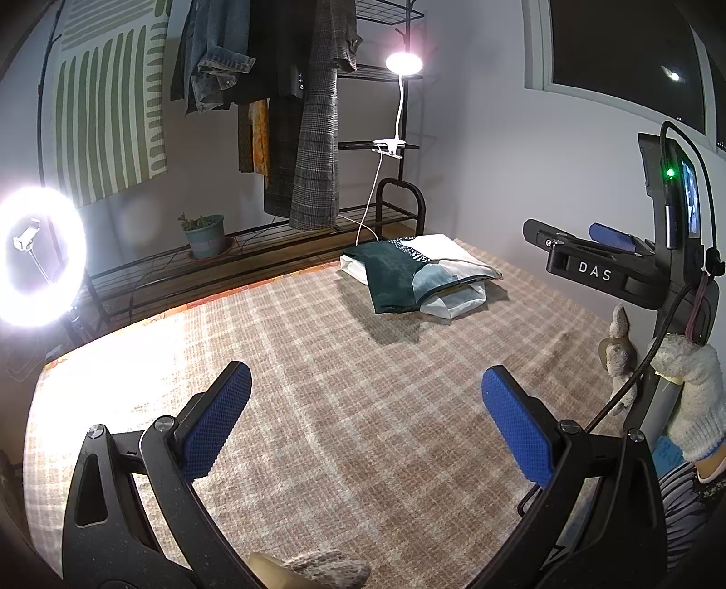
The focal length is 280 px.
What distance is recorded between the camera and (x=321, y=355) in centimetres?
39.3

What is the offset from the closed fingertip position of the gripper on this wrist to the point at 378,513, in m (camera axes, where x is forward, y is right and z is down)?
(0.077, 0.015, 0.188)

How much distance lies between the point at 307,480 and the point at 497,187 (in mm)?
1280

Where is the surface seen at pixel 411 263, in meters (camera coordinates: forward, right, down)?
(0.533, 0.092, -0.047)

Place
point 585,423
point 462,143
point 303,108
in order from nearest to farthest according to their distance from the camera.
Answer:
point 585,423
point 303,108
point 462,143

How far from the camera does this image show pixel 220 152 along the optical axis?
111.6 cm

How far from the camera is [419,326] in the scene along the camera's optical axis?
17.71 inches

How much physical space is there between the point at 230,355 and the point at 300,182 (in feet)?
1.751

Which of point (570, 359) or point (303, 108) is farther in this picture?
point (303, 108)

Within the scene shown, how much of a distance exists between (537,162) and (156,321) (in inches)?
52.56

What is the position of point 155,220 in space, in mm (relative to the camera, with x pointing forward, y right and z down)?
(1098, -1055, -341)

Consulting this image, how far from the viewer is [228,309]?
479 millimetres

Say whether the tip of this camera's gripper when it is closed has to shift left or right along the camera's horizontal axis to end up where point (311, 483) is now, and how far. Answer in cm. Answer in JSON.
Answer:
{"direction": "left", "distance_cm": 5.4}

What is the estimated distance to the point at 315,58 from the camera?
537 millimetres

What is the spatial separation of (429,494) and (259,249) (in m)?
0.893

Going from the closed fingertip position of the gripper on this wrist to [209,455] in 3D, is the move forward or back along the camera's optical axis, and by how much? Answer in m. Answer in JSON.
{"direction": "back", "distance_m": 0.067}

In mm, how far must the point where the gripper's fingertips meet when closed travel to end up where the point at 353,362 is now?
263

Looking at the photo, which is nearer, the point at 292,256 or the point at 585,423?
the point at 585,423

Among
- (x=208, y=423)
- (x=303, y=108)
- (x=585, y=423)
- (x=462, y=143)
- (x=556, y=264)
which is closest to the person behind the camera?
(x=208, y=423)

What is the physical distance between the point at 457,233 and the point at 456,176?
31.0cm

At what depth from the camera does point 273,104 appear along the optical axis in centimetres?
66.3

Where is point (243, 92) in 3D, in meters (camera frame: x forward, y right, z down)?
(0.537, -0.306, -0.501)

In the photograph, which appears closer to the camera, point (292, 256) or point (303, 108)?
point (303, 108)

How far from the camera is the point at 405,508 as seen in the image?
0.694 feet

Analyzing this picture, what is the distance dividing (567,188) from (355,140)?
114.2cm

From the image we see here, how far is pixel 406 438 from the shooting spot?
28.3 cm

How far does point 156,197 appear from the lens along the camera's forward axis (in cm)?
104.9
